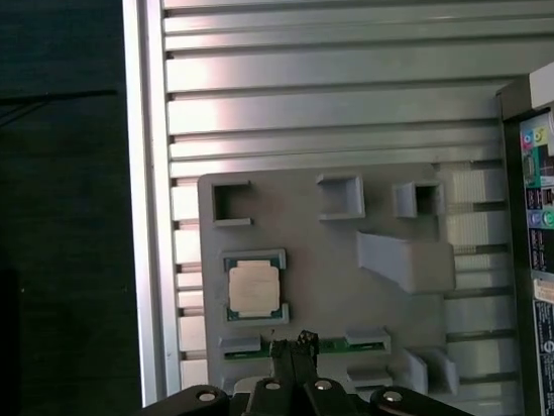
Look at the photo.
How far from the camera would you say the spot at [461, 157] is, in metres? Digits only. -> 0.378
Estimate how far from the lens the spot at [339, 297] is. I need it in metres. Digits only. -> 0.366
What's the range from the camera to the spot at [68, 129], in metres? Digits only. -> 1.189
